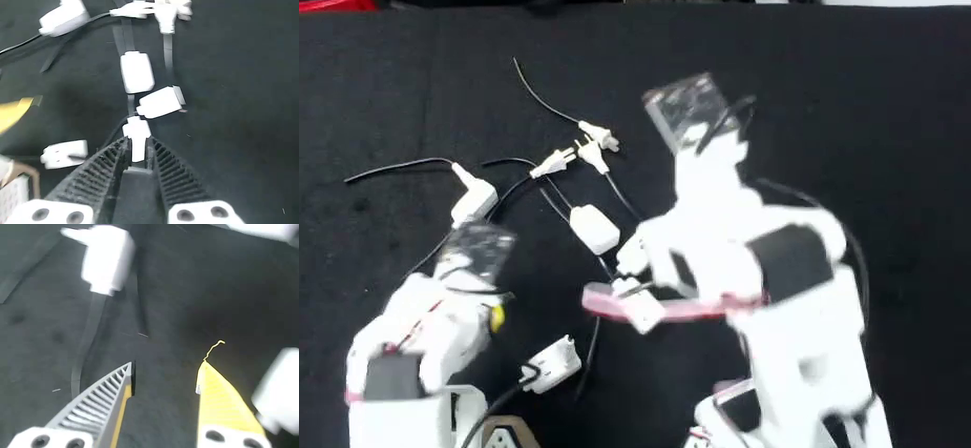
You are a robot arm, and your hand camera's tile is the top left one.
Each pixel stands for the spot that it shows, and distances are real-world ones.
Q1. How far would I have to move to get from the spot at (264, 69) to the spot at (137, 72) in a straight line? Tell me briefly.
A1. approx 16.7 cm

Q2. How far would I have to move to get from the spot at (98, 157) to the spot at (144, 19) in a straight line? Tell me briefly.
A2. approx 24.0 cm

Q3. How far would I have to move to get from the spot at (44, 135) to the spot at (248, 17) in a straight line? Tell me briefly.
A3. approx 32.1 cm

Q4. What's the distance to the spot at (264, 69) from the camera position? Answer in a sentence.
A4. I'd say 28.1 cm.

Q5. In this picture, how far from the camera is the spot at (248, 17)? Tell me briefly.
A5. Looks like 28.5 cm.

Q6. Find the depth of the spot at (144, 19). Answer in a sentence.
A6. The camera is 29.4 cm from the spot at (144, 19).

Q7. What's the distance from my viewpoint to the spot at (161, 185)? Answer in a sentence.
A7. The camera is 9.0 cm from the spot at (161, 185).

